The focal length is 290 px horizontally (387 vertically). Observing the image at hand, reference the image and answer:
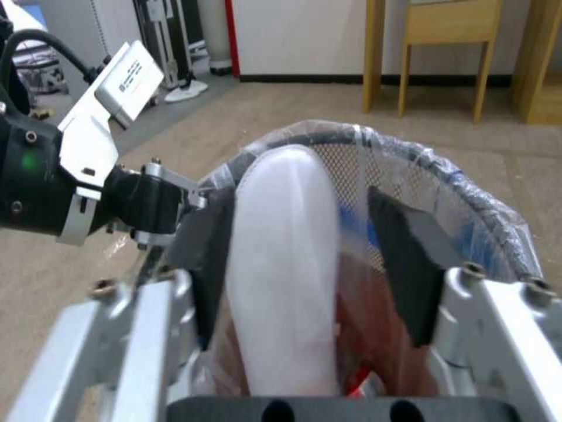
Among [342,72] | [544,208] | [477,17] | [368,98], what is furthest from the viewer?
[342,72]

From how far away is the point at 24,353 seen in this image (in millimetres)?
690

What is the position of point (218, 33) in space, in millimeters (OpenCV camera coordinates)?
(-551, -1162, 2466)

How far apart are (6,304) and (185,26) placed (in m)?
2.022

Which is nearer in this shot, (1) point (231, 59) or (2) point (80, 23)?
(2) point (80, 23)

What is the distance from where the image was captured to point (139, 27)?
195.9cm

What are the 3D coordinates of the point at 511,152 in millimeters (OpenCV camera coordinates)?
(791, -154, 975)

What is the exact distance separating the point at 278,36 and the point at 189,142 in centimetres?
97.4

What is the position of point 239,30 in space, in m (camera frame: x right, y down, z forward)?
(-0.324, -1.039, 2.169)

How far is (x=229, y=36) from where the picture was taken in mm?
2316

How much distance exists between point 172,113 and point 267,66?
2.464ft

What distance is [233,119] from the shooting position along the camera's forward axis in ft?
5.478

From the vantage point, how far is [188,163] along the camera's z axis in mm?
1299

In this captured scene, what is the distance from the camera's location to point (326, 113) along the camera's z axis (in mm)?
1525

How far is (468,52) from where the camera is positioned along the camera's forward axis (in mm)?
1540

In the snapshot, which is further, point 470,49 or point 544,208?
point 470,49

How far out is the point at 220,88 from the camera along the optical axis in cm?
228.7

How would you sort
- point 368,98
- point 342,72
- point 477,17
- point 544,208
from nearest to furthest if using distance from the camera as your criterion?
point 544,208 < point 477,17 < point 368,98 < point 342,72

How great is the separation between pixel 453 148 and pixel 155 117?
1754mm

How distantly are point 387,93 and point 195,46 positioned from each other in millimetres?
1857

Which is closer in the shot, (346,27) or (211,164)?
(211,164)

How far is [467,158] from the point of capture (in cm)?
97.9

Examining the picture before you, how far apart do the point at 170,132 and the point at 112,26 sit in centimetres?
68.5
